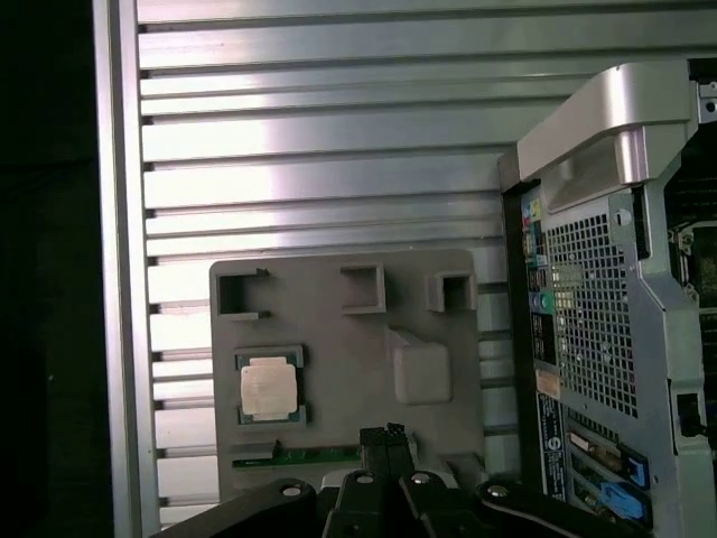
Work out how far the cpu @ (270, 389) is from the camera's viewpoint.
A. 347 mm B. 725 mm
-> A
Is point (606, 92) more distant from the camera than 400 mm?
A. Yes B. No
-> B
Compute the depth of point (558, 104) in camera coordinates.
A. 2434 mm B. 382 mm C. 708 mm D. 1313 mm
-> B
